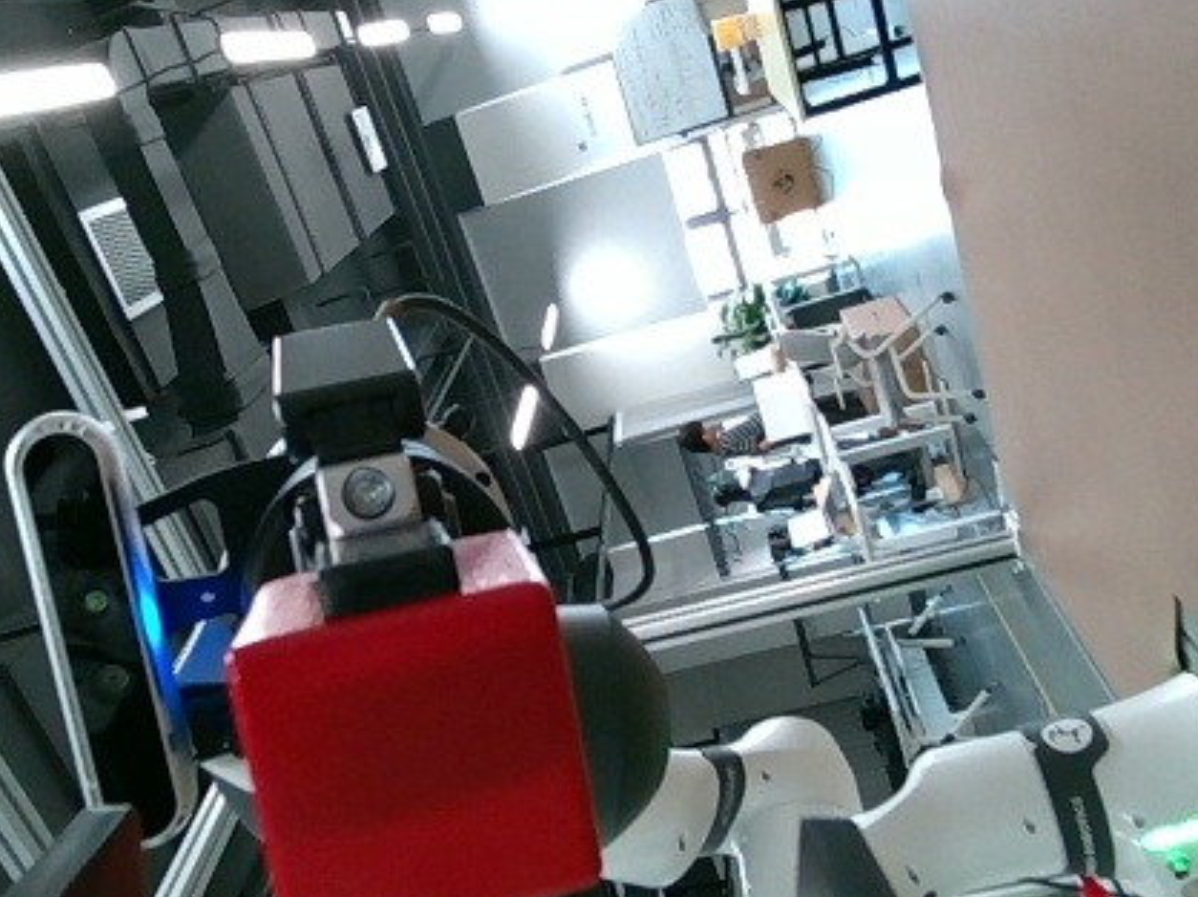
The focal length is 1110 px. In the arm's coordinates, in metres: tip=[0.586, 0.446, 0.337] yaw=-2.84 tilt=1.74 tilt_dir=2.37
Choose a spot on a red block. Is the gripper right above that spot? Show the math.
Red block: pixel (411, 735)
Going straight down, the gripper lands: right of the image
Error right in the image ≈ 0.015 m, ignoring height (the point only appears left of the landing spot because of the viewpoint)
Error up in the image ≈ -0.036 m
Image right, in the arm's axes = (cos(yaw), sin(yaw)) = (cos(-2.84), sin(-2.84)) = (-0.955, -0.297)
Image up, in the arm's axes = (-sin(yaw), cos(yaw)) = (0.297, -0.955)
Move = error right × image right + error up × image up = 0.015 × (-0.955, -0.297) + (-0.036) × (0.297, -0.955) = (-0.025, 0.030) m
Target = tip + move = (0.586, 0.446) + (-0.025, 0.030) = (0.561, 0.476) m
Length of the move = √((-0.025)² + 0.030²) = 0.039 m
Lined up (within 0.02 m)? 0.039 ≥ 0.02, so no
